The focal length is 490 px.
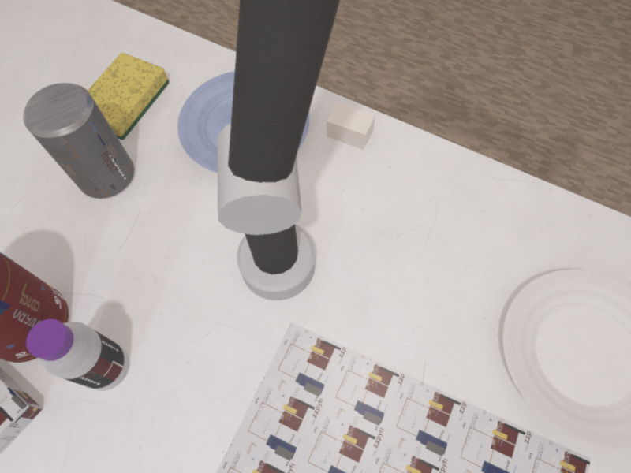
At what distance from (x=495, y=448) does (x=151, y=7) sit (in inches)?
76.40

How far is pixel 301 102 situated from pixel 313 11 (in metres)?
0.06

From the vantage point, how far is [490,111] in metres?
1.62

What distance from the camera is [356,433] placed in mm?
448

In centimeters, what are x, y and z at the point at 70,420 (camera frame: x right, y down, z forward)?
(-22.9, 17.2, 45.8)

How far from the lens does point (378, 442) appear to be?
444 mm

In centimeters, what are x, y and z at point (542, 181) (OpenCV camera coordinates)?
(25.9, -6.3, 56.0)

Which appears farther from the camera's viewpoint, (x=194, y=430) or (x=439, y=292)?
(x=439, y=292)

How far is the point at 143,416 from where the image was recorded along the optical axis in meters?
0.46

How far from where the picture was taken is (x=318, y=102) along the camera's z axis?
61.6 centimetres

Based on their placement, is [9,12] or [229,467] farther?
[9,12]

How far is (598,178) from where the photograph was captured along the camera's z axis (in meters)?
1.50

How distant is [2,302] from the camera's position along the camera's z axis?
0.40 m

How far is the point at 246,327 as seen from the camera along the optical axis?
0.49 meters

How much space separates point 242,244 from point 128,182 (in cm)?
17.0
